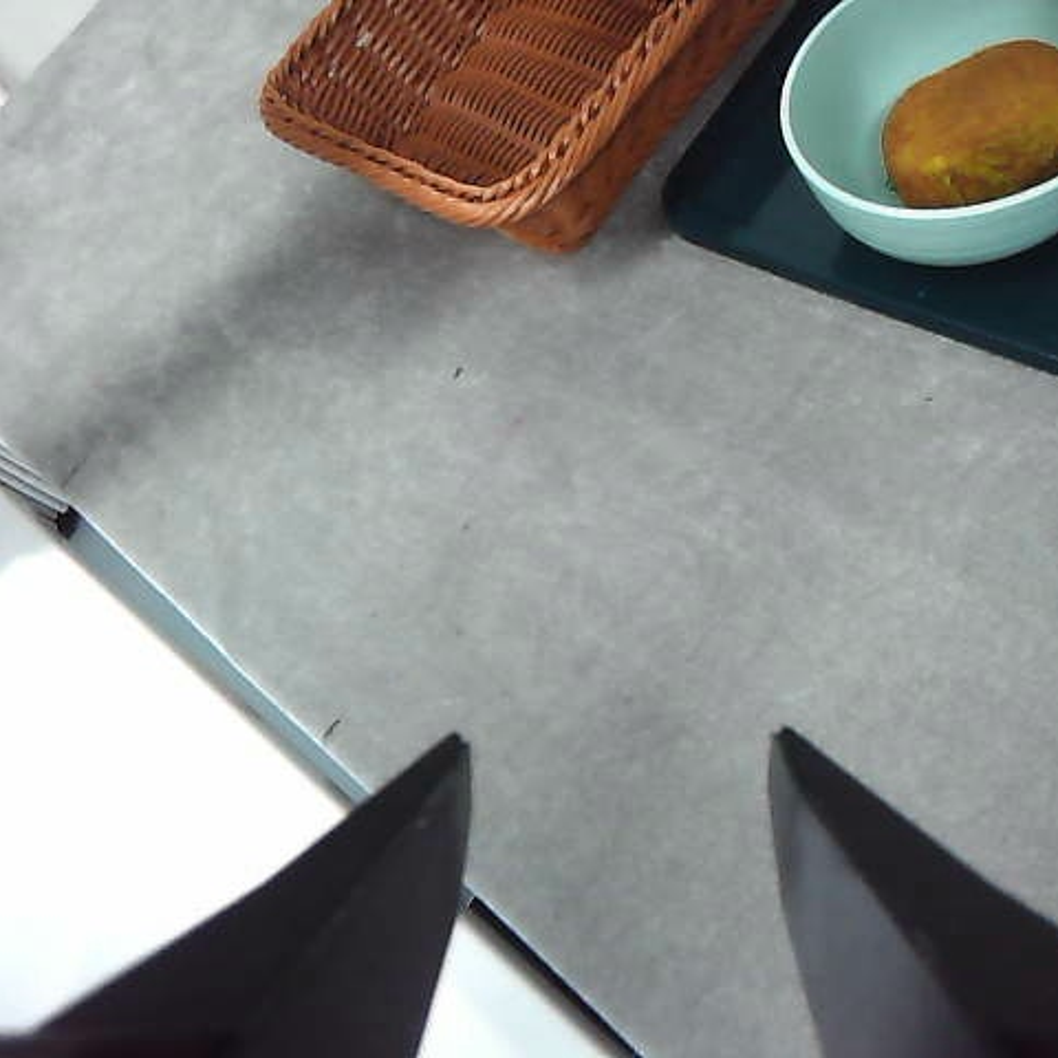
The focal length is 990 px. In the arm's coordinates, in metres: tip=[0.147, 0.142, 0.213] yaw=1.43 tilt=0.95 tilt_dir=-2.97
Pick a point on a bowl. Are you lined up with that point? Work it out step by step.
Bowl: pixel (873, 45)
Going straight down, the gripper lands at: (883, 949)
Offset right in the image: about 0.043 m
Offset up in the image: about 0.298 m
Image right, in the arm's axes = (cos(yaw), sin(yaw)) = (cos(1.43), sin(1.43)) = (0.140, 0.990)
Image up, in the arm's axes = (-sin(yaw), cos(yaw)) = (-0.990, 0.140)
Move = offset right * image right + offset up * image up = 0.043 * (0.140, 0.990) + 0.298 * (-0.990, 0.140) = (-0.289, 0.084) m
Target = tip + move = (0.147, 0.142) + (-0.289, 0.084) = (-0.142, 0.226) m
Distance to move = sqrt((-0.289)^2 + 0.084^2) = 0.301 m
Lined up (within 0.02 m)? 0.301 >= 0.02, so no
